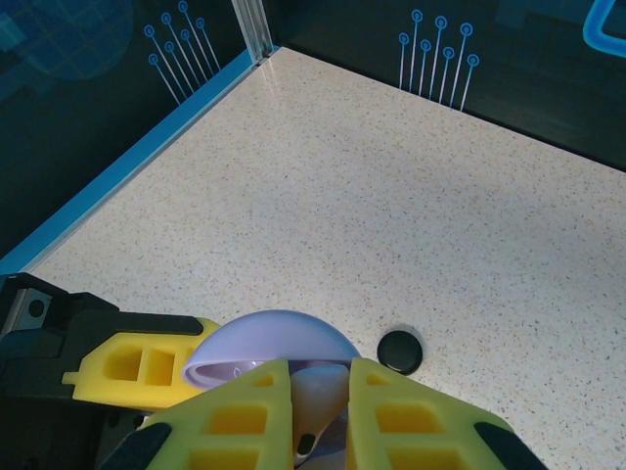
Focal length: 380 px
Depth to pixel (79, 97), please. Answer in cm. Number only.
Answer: 57.7
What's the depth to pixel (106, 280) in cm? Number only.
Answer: 53.8
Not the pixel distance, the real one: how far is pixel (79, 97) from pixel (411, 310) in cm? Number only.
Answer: 57.3
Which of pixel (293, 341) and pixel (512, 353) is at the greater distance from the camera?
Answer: pixel (512, 353)
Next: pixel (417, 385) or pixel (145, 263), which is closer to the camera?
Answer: pixel (417, 385)
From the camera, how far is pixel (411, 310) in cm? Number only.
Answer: 45.2
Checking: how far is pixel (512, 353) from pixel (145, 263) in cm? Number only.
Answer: 48.1
